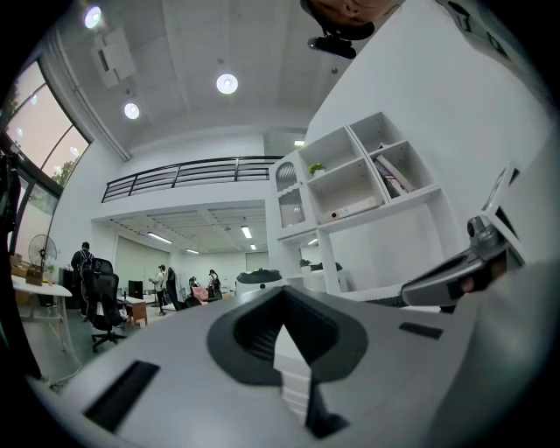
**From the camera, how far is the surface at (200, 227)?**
360.6 cm

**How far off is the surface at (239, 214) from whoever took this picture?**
334.7 cm

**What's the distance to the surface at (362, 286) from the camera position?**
126.0 cm

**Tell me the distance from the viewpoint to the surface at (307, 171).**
93.7 cm

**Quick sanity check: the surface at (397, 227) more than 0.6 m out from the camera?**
Yep

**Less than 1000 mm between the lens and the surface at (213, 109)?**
Nope

